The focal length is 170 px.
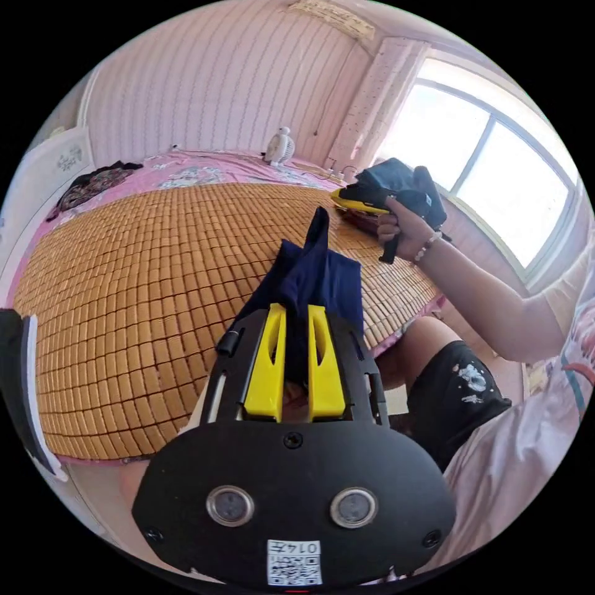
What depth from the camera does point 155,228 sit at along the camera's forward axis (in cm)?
32.4

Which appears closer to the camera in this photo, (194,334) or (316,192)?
(194,334)

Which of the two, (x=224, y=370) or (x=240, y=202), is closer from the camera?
(x=224, y=370)

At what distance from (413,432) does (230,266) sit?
1.546ft

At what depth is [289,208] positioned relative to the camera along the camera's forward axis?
56.5cm

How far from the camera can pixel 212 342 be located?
23.0cm

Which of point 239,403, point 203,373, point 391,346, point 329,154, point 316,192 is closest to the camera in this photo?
point 239,403

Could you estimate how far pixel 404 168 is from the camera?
50.7 centimetres

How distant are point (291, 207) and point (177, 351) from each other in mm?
570

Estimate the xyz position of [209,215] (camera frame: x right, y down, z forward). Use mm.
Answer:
(-253, -248, 416)

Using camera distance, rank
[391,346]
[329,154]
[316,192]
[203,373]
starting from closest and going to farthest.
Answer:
[203,373], [391,346], [316,192], [329,154]

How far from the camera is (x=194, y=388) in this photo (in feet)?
0.604

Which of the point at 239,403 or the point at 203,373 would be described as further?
the point at 203,373

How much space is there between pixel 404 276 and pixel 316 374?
1.910 feet

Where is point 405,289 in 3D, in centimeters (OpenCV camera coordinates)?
(32.5, -4.2, 47.4)

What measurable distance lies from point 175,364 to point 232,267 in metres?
0.205

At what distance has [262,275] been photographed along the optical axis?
1.103 ft

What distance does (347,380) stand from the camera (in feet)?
0.229

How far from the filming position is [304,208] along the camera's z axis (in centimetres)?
60.1

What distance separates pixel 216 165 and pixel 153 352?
1.051 meters

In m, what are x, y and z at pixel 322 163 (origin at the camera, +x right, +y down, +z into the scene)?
(0.283, -1.679, 1.693)

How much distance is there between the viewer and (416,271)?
1.903 feet

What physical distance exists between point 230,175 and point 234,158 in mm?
442
